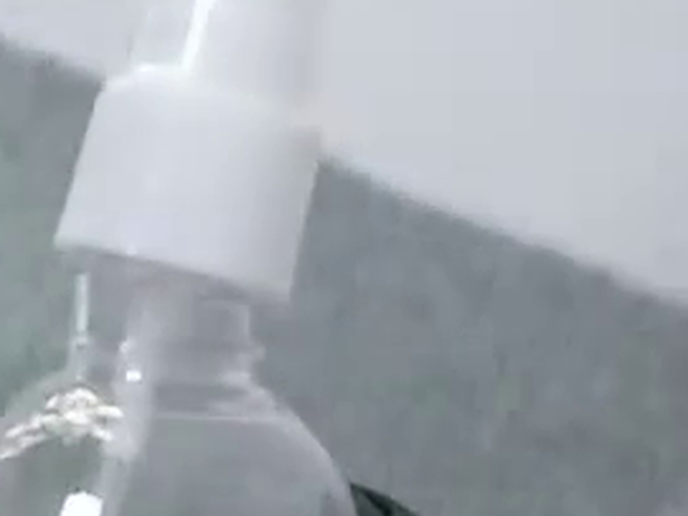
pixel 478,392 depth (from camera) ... 19.1 inches
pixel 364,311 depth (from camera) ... 20.5 inches
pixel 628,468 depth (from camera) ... 18.1 inches
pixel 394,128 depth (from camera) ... 23.8 inches
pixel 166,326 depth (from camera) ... 4.2 inches
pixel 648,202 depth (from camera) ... 22.5 inches
